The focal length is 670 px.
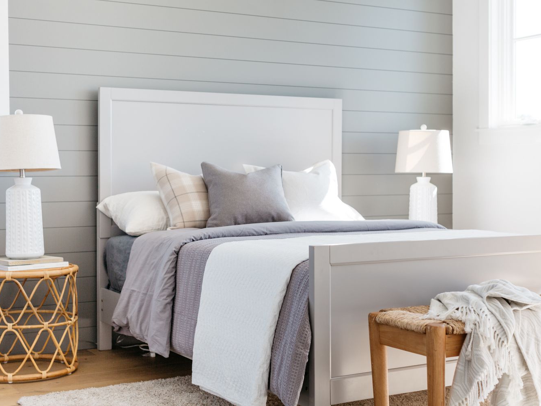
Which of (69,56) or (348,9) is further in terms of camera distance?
(348,9)

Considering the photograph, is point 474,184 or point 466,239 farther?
point 474,184

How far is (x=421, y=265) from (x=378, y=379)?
419 mm

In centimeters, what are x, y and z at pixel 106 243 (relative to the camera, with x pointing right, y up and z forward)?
(-84, -21, 344)

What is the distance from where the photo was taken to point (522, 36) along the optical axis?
13.6ft

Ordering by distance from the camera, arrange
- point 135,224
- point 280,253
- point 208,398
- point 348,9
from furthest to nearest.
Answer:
point 348,9
point 135,224
point 208,398
point 280,253

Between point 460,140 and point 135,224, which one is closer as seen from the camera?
point 135,224

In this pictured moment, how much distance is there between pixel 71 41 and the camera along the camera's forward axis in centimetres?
347

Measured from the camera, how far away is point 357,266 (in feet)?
6.73

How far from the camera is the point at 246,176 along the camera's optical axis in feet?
10.6

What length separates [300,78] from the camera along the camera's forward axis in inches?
161

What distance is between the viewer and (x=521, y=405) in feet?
6.36

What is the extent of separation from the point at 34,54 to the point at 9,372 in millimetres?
1562

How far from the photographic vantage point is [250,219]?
3126 millimetres

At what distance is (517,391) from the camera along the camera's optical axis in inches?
75.1

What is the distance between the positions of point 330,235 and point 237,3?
1.77 metres

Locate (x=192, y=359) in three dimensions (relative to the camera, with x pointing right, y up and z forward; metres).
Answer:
(-0.27, -0.55, 2.35)

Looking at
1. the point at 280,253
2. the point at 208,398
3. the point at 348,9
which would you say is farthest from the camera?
the point at 348,9

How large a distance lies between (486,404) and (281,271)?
1.06 metres

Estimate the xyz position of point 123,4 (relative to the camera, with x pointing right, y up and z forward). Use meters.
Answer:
(-0.79, 1.06, 3.60)

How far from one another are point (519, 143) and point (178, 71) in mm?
2087

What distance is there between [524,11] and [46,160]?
9.76 feet

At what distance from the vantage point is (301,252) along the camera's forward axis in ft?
7.04
